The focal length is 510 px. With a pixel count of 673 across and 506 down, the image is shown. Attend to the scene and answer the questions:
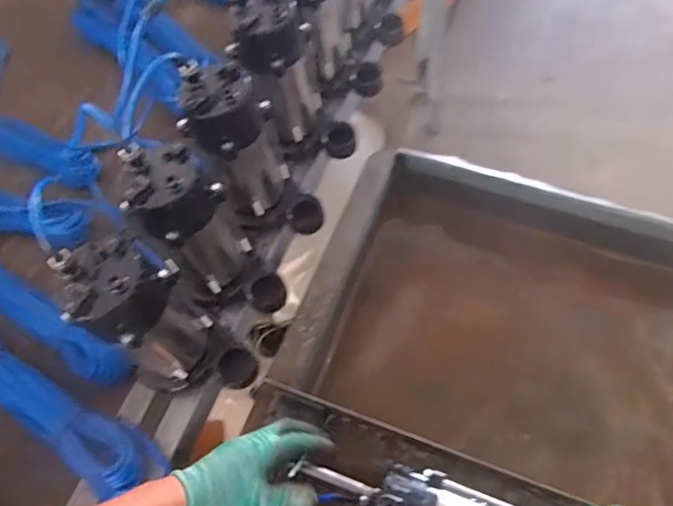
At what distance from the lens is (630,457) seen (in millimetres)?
719

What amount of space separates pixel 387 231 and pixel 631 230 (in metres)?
0.371

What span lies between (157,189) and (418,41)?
1.280m

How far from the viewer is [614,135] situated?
1.636 m

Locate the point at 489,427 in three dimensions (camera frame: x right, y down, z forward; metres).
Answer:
(0.231, 0.264, 0.755)

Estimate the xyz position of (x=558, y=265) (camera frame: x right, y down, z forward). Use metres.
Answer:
(0.344, 0.020, 0.788)

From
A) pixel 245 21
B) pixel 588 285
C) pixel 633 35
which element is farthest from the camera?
pixel 633 35

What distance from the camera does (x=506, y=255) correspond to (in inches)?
31.86

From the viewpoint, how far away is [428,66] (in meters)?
1.646

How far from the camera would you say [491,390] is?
2.544 feet

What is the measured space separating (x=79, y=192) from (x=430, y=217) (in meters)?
0.557

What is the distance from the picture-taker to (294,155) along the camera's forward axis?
79.6 centimetres

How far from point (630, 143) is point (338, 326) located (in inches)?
50.94

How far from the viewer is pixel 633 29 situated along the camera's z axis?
6.121ft

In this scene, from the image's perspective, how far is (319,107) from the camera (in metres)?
0.844

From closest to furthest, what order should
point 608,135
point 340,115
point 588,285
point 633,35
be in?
1. point 588,285
2. point 340,115
3. point 608,135
4. point 633,35

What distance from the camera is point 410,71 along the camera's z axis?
1.724 meters

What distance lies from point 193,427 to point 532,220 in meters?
0.585

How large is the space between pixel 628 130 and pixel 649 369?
1.164 meters

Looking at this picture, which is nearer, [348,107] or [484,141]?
[348,107]

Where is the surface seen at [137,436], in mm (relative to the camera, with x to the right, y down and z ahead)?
(-249, 230, 640)

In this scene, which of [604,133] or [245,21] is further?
[604,133]

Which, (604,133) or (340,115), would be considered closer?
(340,115)
